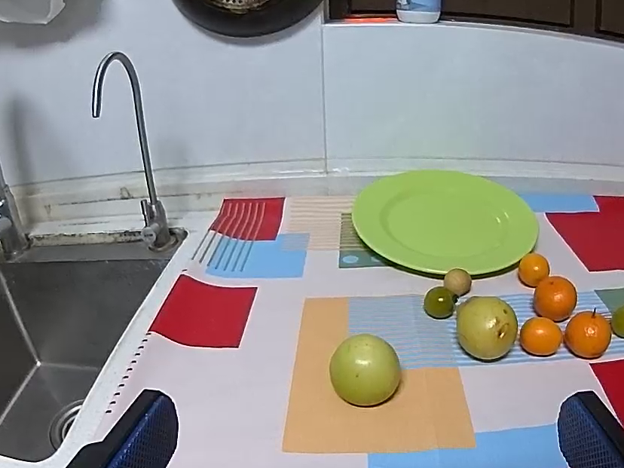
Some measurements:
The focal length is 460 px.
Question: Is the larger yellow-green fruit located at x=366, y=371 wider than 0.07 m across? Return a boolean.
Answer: False

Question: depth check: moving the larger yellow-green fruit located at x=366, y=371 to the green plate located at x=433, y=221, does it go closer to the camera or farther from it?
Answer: Farther

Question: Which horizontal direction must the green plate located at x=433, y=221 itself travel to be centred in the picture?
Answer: Left

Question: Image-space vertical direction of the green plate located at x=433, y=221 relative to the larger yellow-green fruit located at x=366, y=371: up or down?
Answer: Up

